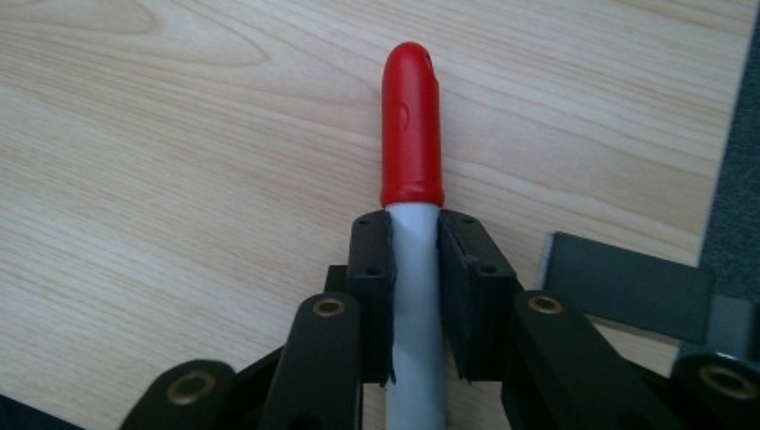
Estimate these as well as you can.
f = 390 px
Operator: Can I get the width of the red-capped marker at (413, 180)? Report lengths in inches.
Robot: 0.5 inches
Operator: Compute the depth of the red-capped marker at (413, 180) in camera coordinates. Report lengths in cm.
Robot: Maybe 8.9 centimeters.
